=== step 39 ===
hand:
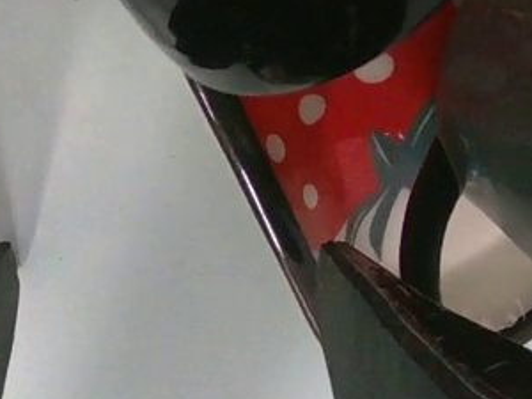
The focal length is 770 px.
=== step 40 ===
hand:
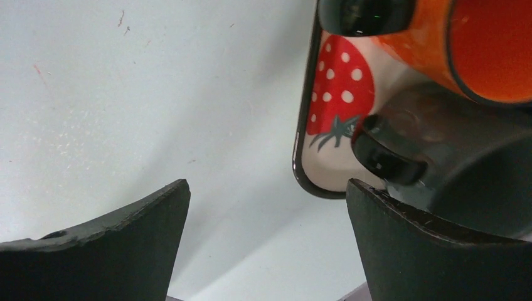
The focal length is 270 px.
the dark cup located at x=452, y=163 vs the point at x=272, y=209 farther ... The point at x=272, y=209.
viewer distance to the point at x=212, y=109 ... 19.3 centimetres.
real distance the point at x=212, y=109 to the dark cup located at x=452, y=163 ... 14.9 centimetres.
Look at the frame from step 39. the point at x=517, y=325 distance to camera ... 20.3 centimetres.
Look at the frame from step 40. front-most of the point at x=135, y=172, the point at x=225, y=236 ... The point at x=135, y=172.
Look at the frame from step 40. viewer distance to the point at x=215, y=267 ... 29.1 centimetres.
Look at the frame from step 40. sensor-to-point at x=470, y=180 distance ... 13.2 centimetres.
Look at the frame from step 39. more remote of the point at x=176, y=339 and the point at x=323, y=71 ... The point at x=176, y=339.
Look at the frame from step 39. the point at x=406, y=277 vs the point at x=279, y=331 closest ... The point at x=406, y=277.
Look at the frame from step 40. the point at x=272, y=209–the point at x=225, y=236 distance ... 5.7 centimetres.
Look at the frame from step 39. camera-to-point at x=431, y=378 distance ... 8.9 centimetres.
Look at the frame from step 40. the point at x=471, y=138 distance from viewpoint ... 13.3 centimetres.
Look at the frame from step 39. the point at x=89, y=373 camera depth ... 17.0 centimetres.
